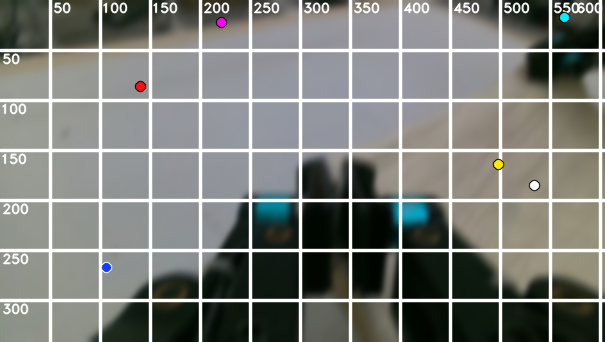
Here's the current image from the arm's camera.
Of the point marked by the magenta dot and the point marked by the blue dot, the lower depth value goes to the point marked by the blue dot.
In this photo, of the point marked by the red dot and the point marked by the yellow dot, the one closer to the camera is the point marked by the yellow dot.
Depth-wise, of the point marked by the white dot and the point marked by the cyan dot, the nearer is the point marked by the white dot.
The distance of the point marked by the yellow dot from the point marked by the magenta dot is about 211cm.
